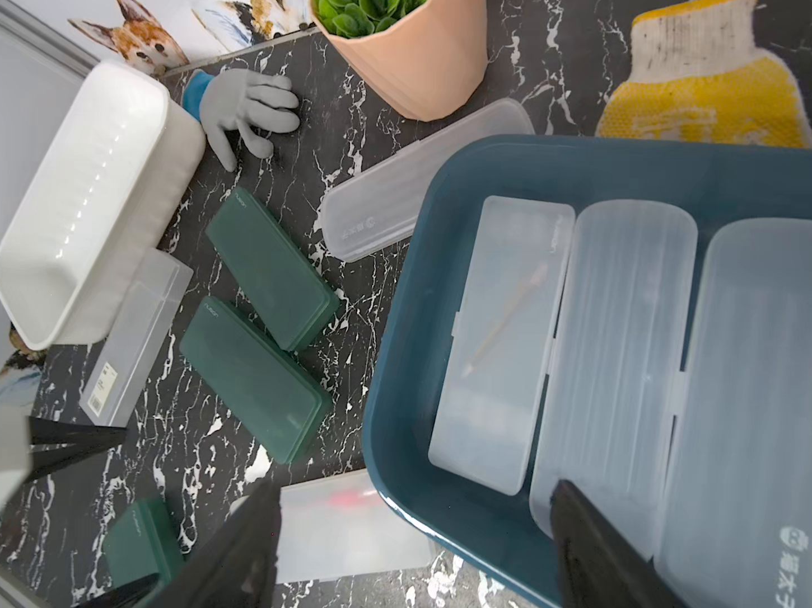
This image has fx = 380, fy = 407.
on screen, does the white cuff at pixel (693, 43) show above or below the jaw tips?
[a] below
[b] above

b

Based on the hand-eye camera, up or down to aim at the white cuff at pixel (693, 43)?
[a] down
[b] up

b

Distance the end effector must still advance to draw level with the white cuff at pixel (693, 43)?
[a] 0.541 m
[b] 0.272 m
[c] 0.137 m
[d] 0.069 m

b

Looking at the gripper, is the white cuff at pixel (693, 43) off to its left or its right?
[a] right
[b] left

a

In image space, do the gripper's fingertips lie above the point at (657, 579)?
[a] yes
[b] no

a

